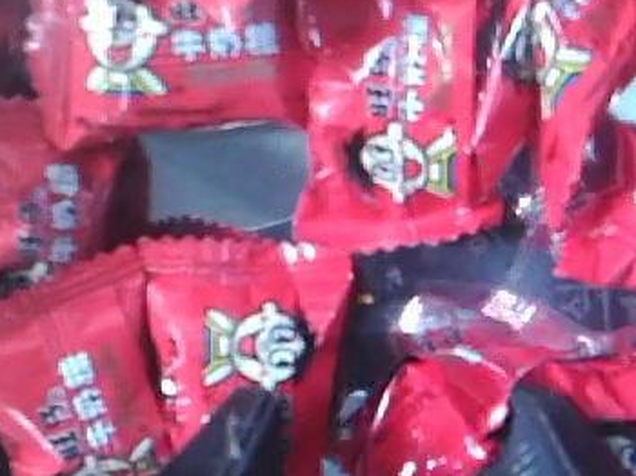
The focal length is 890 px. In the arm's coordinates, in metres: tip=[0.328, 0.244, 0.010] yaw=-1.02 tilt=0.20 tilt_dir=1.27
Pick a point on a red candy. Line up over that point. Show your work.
Red candy: at (389, 9)
Where the gripper would land: (401, 431)
Offset right in the image ≈ -0.004 m
Offset up in the image ≈ 0.057 m
Image right, in the arm's axes = (cos(yaw), sin(yaw)) = (cos(-1.02), sin(-1.02)) = (0.523, -0.852)
Image up, in the arm's axes = (-sin(yaw), cos(yaw)) = (0.852, 0.523)
Move = offset right · image right + offset up · image up = -0.004 · (0.523, -0.852) + 0.057 · (0.852, 0.523) = (0.046, 0.033) m
Target = tip + move = (0.328, 0.244) + (0.046, 0.033) = (0.374, 0.277) m
Distance to move = √(0.046² + 0.033²) = 0.057 m
Lined up already (within 0.02 m)? 0.057 ≥ 0.02, so no
